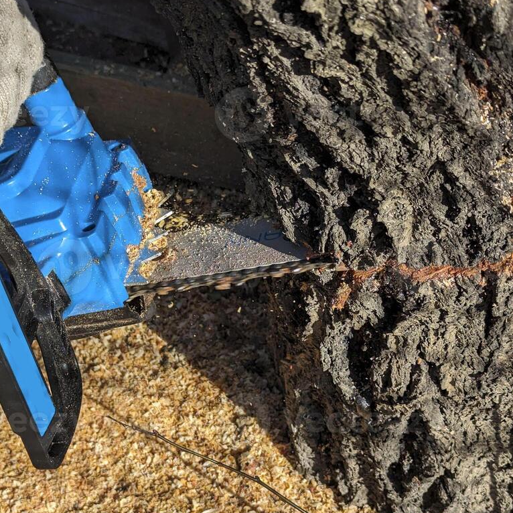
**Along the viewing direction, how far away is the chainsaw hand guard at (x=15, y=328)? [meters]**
about 0.553 meters

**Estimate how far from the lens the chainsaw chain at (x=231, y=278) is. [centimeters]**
about 64.0 centimeters

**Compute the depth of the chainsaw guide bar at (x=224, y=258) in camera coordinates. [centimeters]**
about 64.0 centimeters

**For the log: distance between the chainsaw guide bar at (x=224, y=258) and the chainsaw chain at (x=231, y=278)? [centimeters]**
about 1.2 centimeters

